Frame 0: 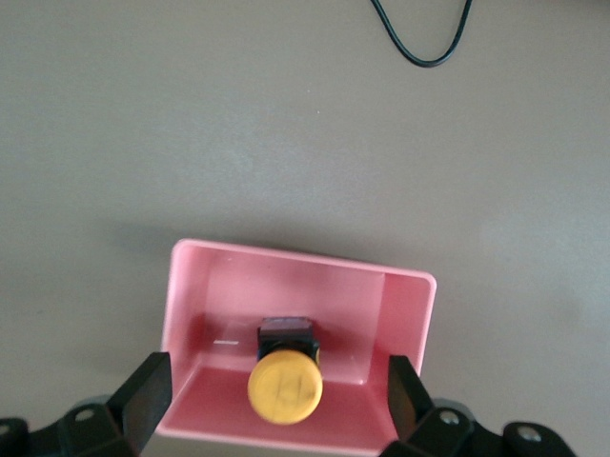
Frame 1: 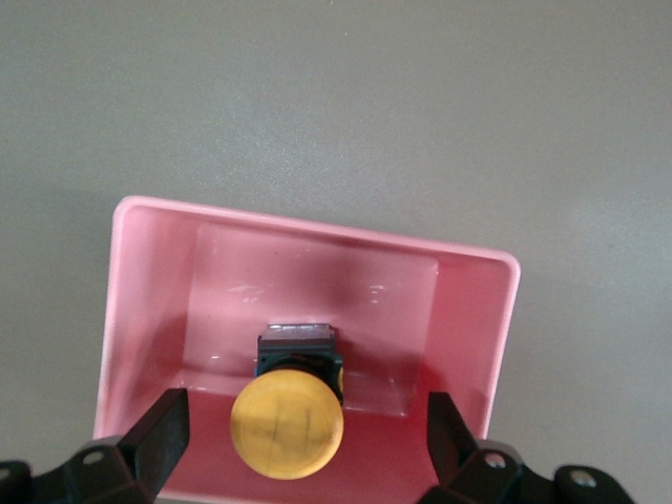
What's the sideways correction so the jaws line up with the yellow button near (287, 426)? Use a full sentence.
To be in line with the yellow button near (287, 426), the fingertips should slide 0.007m left.
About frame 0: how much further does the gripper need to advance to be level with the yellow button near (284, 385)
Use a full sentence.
In the gripper's forward direction, the gap from the tips to the yellow button near (284, 385) measures 0.025m.
